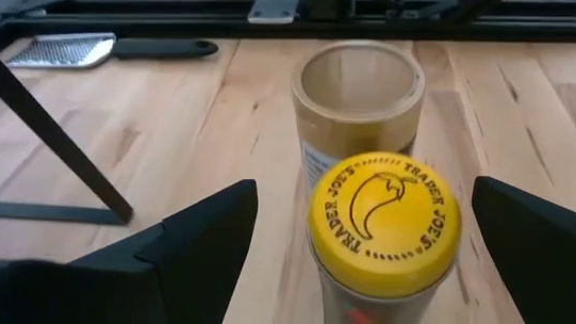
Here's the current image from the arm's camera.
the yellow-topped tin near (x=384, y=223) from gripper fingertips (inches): 0.4
